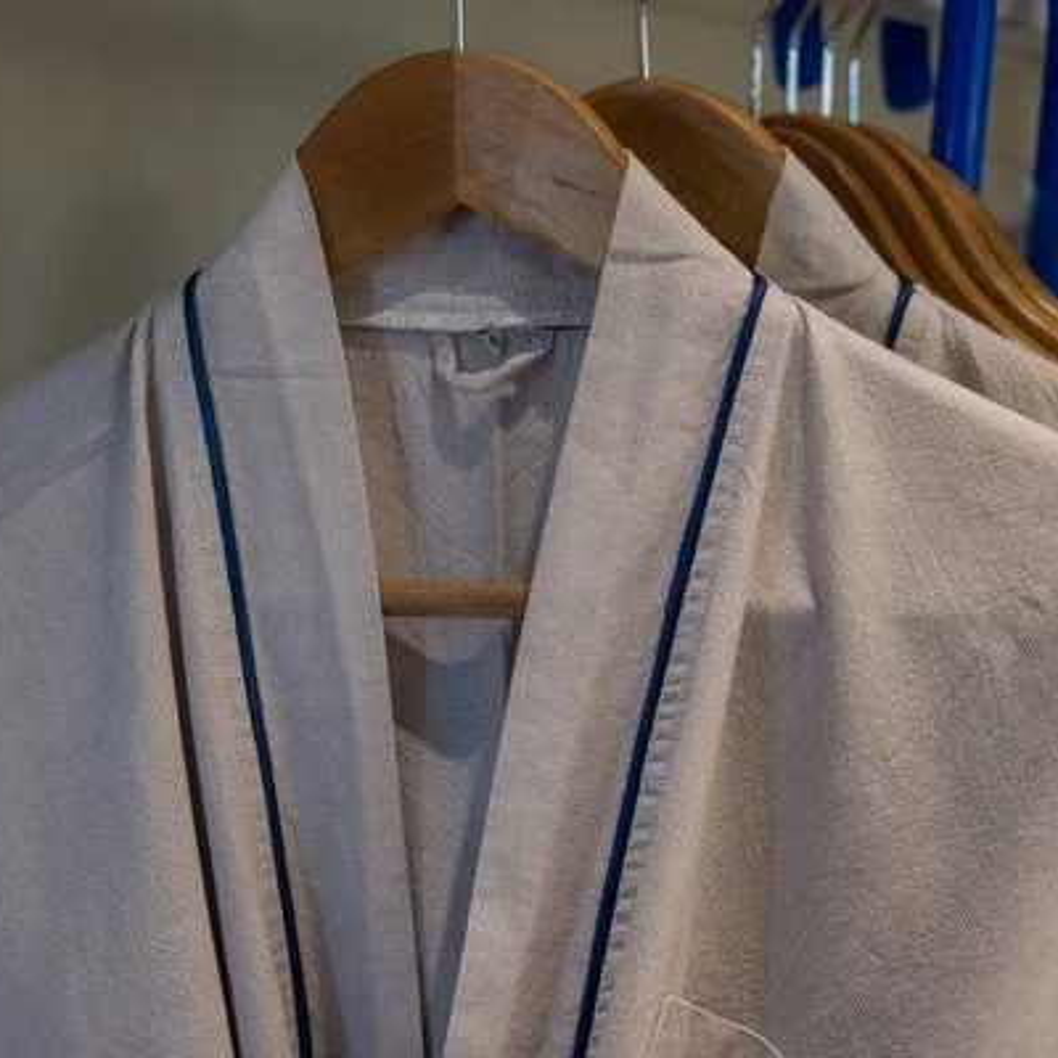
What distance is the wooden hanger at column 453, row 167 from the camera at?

Maybe 0.633 m.

